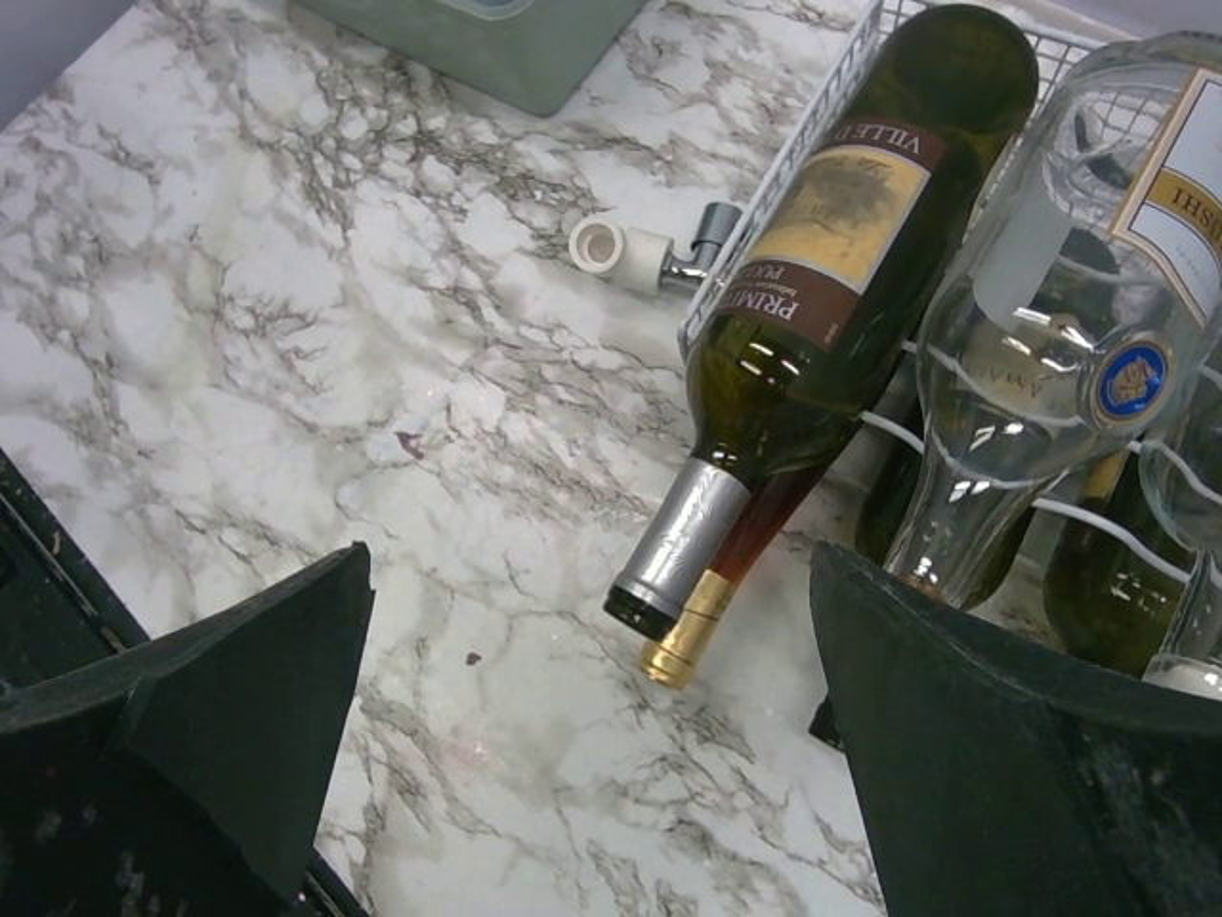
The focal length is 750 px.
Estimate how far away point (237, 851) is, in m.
0.10
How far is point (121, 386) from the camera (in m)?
0.55
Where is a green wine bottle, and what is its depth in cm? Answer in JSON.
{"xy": [795, 352], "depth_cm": 27.4}
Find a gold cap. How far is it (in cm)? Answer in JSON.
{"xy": [669, 660], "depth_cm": 37.9}
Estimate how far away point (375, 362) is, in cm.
51.6
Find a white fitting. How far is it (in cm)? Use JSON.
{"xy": [625, 256], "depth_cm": 45.5}
